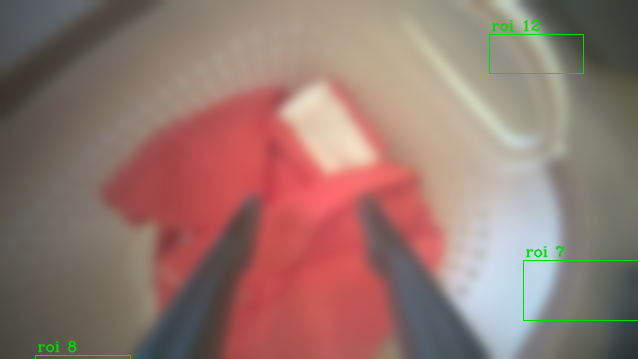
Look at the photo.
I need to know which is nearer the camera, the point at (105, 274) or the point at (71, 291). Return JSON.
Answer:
{"value": "point at (71, 291)"}
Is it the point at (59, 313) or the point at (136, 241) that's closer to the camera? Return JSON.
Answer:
{"value": "point at (59, 313)"}
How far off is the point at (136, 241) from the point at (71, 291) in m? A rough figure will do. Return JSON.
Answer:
{"value_m": 0.05}
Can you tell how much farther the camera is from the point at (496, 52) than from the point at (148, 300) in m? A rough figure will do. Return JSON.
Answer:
{"value_m": 0.11}
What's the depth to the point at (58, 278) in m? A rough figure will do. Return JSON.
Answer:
{"value_m": 0.15}
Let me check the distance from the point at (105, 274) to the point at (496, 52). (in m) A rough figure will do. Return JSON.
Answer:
{"value_m": 0.49}
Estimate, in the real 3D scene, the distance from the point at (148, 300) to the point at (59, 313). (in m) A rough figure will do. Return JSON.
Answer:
{"value_m": 0.07}
